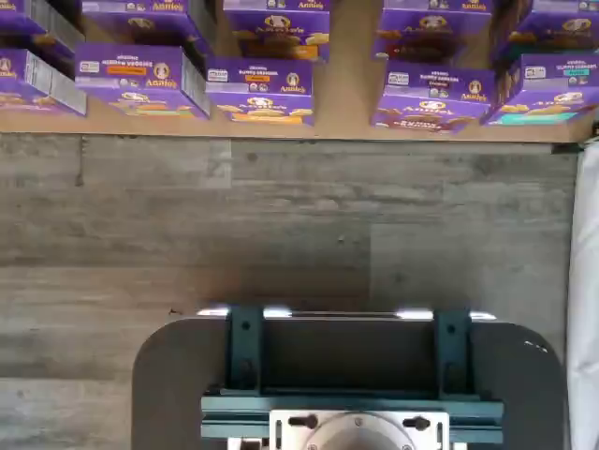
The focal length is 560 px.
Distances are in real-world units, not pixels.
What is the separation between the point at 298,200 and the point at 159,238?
25.6 centimetres

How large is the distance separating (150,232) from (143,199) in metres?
0.061

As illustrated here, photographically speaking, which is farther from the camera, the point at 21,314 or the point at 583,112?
the point at 21,314

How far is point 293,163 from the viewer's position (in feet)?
3.270

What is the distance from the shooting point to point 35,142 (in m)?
1.010

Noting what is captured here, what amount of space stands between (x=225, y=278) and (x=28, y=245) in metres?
0.356

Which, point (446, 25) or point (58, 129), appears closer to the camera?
point (446, 25)

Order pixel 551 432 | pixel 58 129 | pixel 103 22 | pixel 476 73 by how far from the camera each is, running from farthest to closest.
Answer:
pixel 58 129
pixel 103 22
pixel 476 73
pixel 551 432

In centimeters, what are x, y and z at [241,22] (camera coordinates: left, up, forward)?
(9.0, 28.8, 76.7)

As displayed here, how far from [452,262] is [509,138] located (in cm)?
22.7

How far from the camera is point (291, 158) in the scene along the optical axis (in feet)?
3.270

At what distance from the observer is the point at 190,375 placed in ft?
2.184

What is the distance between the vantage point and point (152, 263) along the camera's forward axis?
3.300 feet

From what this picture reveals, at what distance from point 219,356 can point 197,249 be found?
14.57 inches

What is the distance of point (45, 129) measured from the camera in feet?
3.136

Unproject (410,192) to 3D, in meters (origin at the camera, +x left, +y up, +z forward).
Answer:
(-0.181, 0.074, 0.990)

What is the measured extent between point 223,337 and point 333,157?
1.455 feet

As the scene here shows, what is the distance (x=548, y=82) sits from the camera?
722 mm

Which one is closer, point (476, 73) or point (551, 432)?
point (551, 432)

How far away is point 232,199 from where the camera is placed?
1.001 m

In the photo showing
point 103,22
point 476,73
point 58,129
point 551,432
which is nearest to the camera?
point 551,432

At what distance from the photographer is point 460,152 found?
3.233ft

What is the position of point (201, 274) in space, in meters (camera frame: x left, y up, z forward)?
(0.188, -0.069, 1.003)
